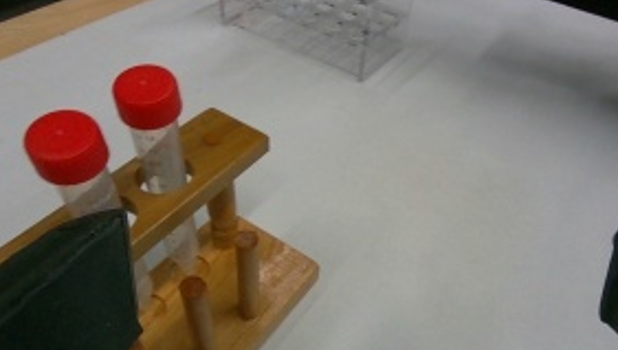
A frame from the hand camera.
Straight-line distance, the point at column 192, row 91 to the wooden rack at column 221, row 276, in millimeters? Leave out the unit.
189

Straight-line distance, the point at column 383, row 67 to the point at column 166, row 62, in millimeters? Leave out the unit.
187

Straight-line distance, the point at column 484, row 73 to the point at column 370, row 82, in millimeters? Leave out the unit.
108

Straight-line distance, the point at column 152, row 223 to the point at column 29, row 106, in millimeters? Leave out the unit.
245

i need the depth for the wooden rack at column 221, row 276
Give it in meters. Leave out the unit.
0.243

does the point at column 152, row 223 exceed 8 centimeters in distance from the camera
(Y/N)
Y.

